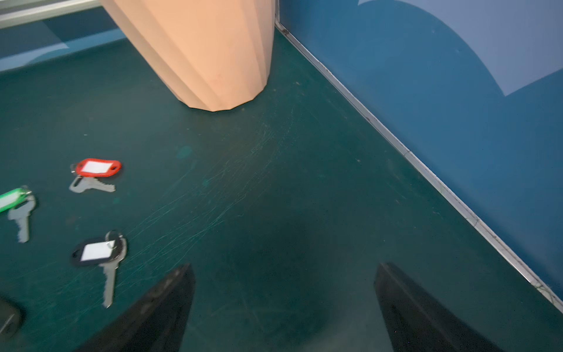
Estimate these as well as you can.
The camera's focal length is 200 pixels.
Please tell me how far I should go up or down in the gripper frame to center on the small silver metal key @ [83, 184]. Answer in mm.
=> In the gripper frame, the vertical correction needed to align with the small silver metal key @ [83, 184] is 31 millimetres down.
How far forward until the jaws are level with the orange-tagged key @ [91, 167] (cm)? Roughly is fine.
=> 16 centimetres or so.
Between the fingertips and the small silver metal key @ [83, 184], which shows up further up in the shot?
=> In the shot, the small silver metal key @ [83, 184] appears further up.
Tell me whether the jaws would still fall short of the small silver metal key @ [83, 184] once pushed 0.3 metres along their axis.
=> No
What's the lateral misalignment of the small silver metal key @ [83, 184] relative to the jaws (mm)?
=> 241 millimetres to the left to line up with the small silver metal key @ [83, 184].
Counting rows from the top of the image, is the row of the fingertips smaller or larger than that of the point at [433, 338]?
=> The row number is smaller for the fingertips.
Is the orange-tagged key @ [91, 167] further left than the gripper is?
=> Yes
